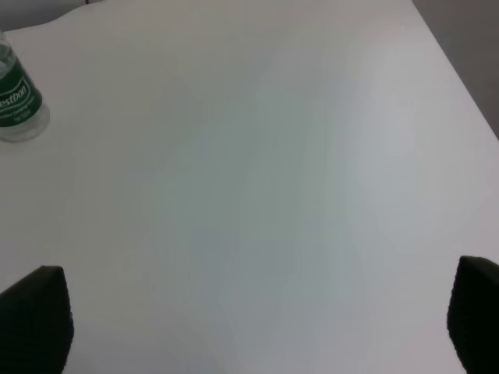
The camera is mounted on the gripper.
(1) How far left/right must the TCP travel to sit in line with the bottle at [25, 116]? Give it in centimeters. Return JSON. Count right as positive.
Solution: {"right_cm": -17.8}
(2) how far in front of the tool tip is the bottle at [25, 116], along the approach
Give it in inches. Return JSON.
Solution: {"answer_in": 11.4}
